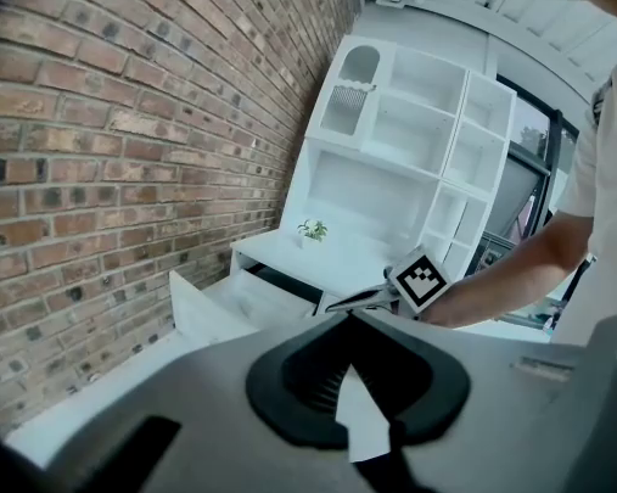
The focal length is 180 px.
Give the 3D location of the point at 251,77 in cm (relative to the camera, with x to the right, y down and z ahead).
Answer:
(-24.1, -61.0, 51.7)

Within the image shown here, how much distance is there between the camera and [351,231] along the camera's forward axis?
115.2 cm

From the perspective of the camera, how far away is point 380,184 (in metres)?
1.00

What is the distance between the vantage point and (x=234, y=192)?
0.77 meters

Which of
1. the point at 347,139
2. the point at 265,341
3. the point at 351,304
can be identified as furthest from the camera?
the point at 347,139

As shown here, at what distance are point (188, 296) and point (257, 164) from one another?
24.69 inches

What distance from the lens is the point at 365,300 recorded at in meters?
0.28

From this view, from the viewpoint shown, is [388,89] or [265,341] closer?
[265,341]

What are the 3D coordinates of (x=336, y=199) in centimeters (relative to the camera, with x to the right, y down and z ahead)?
(17.3, -30.1, 112.5)

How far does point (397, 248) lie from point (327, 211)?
0.50 meters

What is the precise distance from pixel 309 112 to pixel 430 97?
2.507ft

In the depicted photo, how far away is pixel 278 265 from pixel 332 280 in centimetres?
19.7

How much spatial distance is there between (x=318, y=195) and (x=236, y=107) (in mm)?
713

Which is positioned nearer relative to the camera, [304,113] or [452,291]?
[452,291]

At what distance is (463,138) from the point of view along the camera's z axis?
67.4 centimetres

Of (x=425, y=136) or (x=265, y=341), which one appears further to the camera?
(x=425, y=136)

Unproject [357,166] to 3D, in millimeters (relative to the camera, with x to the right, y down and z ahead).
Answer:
(287, -490, 1020)

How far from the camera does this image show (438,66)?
0.53 metres

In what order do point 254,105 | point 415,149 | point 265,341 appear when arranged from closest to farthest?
point 265,341 → point 254,105 → point 415,149

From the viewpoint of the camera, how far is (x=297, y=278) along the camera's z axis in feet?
2.05

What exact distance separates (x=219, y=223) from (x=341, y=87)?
2.832 ft

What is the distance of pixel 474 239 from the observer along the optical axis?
2.200ft

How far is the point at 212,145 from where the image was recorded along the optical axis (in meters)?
0.56
